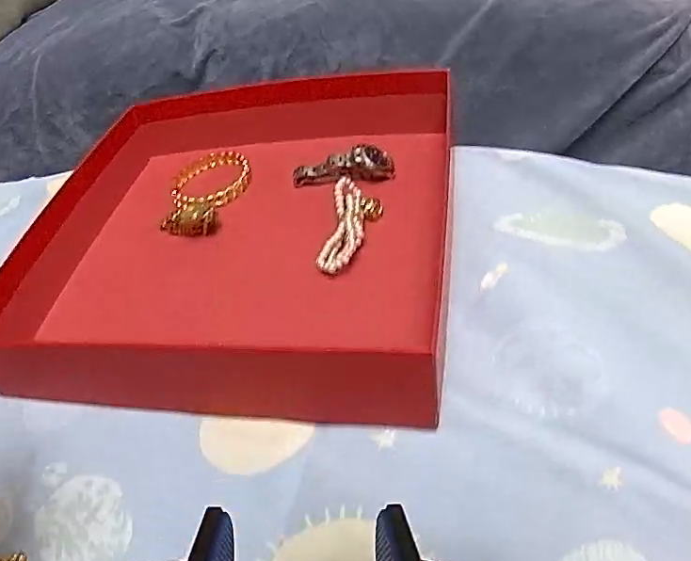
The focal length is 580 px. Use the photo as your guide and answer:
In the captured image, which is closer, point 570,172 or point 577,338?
point 577,338

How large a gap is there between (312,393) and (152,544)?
0.091 metres

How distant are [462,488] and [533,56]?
2.109 ft

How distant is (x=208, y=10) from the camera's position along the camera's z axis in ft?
2.634

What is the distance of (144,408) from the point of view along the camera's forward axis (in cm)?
25.9

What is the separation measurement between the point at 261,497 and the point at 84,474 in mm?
89

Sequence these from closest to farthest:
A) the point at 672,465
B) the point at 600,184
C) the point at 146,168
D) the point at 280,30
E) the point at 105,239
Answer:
the point at 672,465 → the point at 600,184 → the point at 105,239 → the point at 146,168 → the point at 280,30

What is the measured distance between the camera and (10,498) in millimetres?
231

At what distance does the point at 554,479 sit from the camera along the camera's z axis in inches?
8.02

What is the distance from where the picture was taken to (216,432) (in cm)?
24.4

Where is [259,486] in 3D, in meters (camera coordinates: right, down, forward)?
(-0.035, 0.083, 0.222)

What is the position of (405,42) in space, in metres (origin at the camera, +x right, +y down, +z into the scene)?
(0.083, -0.320, 0.731)

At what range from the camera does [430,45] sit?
28.50 inches

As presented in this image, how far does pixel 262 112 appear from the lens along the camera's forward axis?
1.330 ft

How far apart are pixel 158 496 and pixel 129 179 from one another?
0.269 meters

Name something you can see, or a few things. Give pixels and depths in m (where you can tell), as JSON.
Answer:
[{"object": "pink pearl strand", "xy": [344, 231]}, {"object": "dark watch", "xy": [348, 167], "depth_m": 0.359}, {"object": "gold bracelet", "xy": [212, 179]}, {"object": "red open box", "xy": [207, 367], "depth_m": 0.223}]

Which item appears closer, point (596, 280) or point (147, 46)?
point (596, 280)

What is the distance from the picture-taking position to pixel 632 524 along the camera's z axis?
0.185 meters
